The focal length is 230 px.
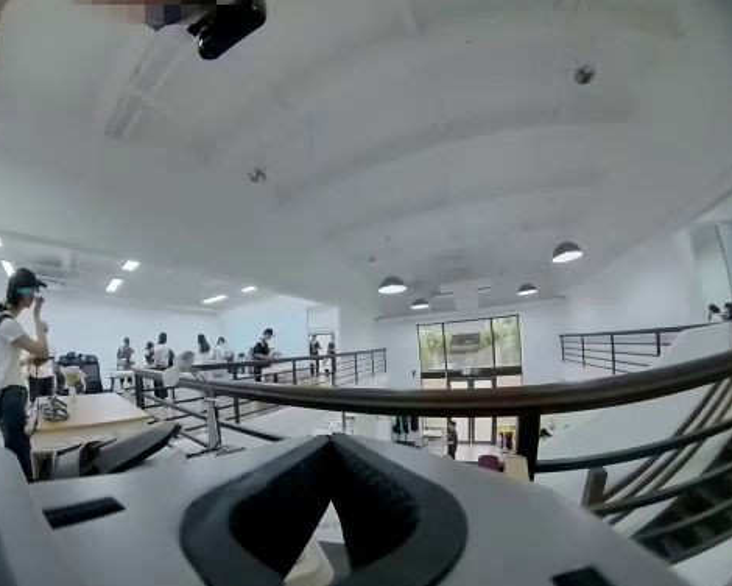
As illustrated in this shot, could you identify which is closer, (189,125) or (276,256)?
(189,125)

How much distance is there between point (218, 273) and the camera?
2.942 metres

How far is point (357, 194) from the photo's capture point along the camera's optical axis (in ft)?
12.413

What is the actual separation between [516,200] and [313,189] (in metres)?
3.583

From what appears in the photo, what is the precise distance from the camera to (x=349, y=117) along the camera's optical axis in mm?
2461

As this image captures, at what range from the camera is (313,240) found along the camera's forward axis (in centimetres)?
465.5

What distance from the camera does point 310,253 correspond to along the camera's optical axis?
4.646 metres

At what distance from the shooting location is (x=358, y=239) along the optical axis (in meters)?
5.046

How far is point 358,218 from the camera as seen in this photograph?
4.420 m

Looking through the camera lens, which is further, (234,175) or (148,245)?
(234,175)

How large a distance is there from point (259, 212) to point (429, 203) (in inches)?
113.63

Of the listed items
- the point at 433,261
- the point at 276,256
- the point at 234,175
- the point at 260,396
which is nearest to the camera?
the point at 260,396

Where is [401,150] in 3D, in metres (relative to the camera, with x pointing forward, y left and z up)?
(3.031, -0.513, 1.945)

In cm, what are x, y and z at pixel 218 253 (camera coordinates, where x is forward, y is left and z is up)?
(292.6, 205.4, 60.6)

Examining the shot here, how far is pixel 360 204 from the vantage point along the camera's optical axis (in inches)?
159.23

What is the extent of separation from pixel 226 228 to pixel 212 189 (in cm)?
58.7

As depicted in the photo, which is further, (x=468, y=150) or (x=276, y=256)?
(x=276, y=256)

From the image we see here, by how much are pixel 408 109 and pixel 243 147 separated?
202.6 cm

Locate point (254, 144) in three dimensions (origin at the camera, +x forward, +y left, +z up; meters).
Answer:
(2.504, 1.315, 1.895)

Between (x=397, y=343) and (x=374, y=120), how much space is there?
257.19 inches

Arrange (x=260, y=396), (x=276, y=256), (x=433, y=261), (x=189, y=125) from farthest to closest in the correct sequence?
(x=433, y=261)
(x=276, y=256)
(x=189, y=125)
(x=260, y=396)

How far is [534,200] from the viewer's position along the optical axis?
3.903 m

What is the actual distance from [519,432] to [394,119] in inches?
124.82
